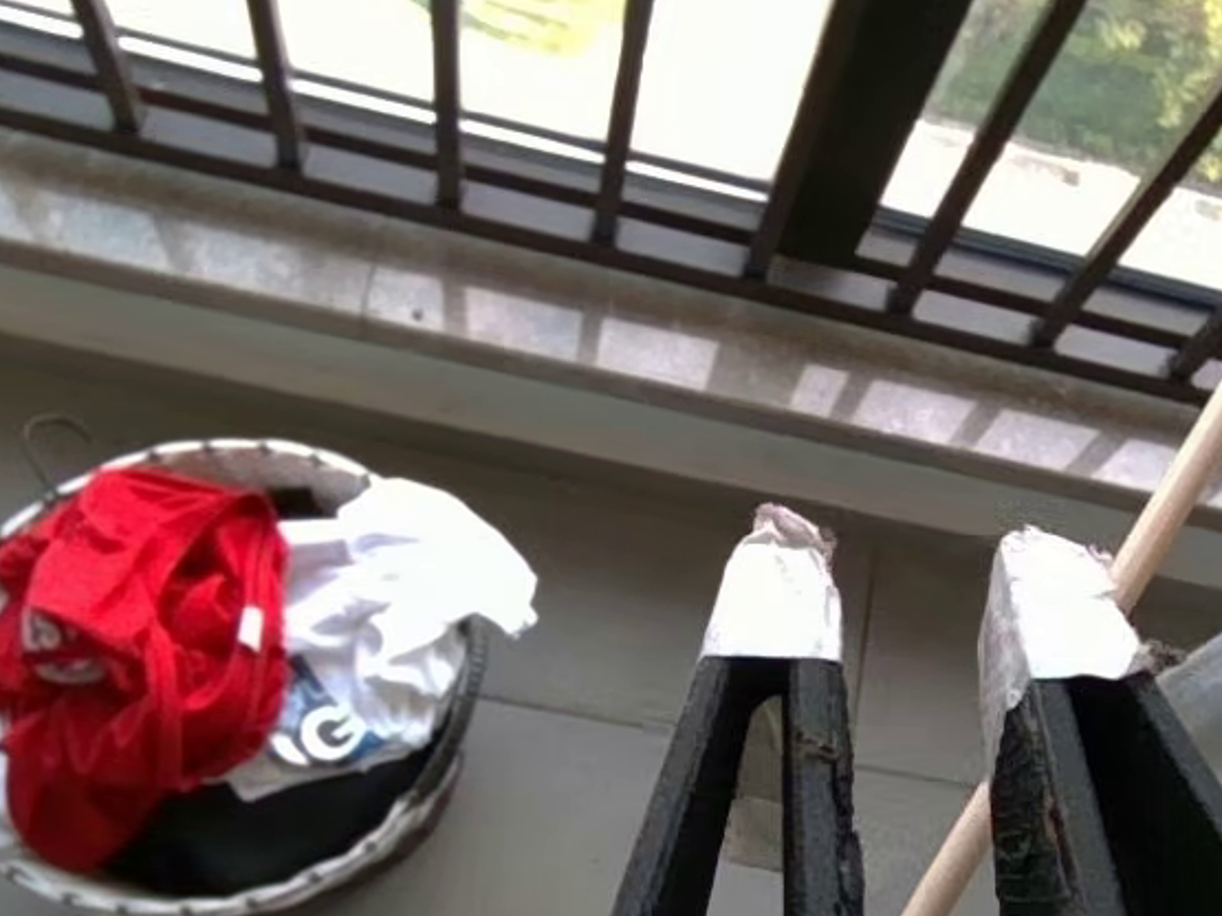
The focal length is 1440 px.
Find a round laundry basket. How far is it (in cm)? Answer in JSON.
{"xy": [280, 465], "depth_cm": 107.1}
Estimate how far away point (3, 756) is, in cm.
95.6
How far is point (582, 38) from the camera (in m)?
1.004
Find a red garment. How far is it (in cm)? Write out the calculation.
Pixel: (124, 674)
Endpoints: (5, 735), (280, 537)
Apparent size = √((280 - 5)² + (735 - 537)²) = 339 px
Physical size ≈ 21.7 cm
Depth = focal length · physical size / apparent size = 1440 · 21.7 / 339 = 92.2 cm
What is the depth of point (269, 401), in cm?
137.8
